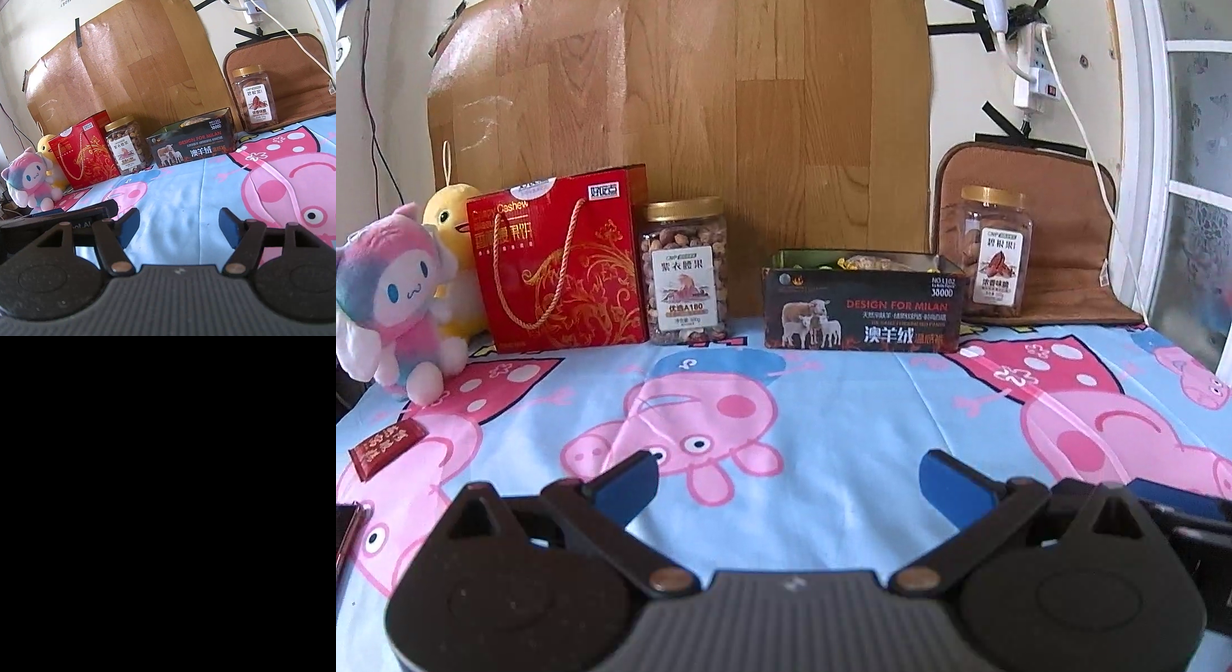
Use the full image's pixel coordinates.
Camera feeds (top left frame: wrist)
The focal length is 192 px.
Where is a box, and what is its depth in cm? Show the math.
Position in the image: (192, 147)
Endpoints: (151, 151), (234, 128)
Apparent size = sqrt((234 - 151)^2 + (151 - 128)^2) = 86 px
Actual size: about 20.3 cm
Depth = focal length * actual size / apparent size = 192 * 20.3 / 86 = 45.3 cm
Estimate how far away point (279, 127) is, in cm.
41.6
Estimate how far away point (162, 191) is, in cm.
35.5
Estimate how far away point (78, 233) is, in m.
0.081
